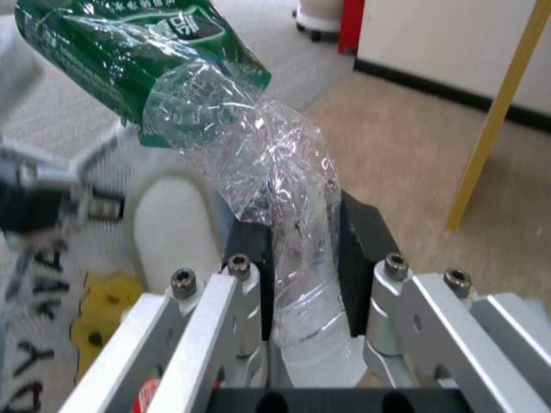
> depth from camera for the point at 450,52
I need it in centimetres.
106.7 centimetres.
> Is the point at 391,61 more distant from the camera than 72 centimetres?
Yes.
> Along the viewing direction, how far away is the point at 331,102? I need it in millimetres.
1119 millimetres.
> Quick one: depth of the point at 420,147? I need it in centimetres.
91.7 centimetres.
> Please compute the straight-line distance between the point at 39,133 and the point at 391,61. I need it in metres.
1.363 metres.
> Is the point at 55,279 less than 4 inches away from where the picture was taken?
No.
